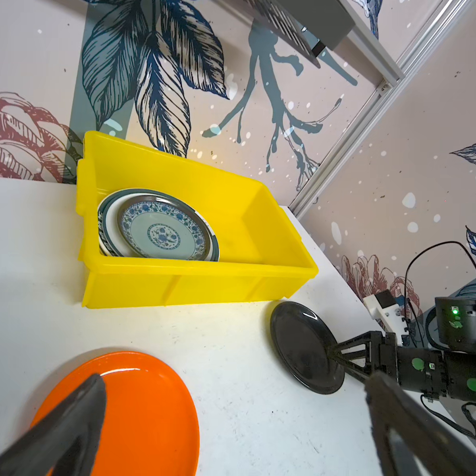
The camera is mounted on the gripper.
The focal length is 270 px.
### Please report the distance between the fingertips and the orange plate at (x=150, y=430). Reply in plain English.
The orange plate at (x=150, y=430) is 9.3 inches away.

